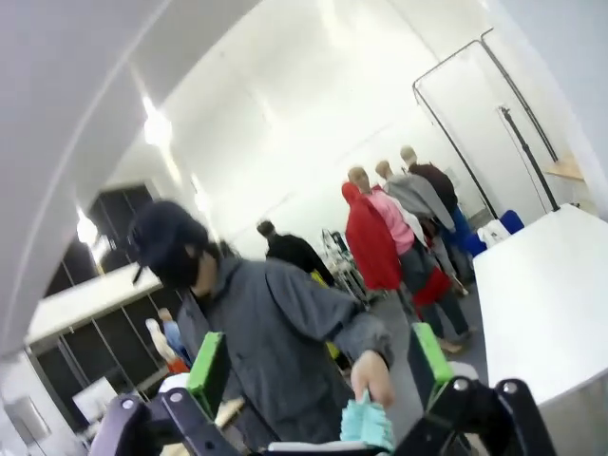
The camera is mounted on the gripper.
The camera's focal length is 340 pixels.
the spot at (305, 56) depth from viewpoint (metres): 5.42
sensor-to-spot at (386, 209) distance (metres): 2.36
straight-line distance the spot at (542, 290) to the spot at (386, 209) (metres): 1.55
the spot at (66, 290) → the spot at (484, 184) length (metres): 7.25
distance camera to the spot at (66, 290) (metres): 5.66
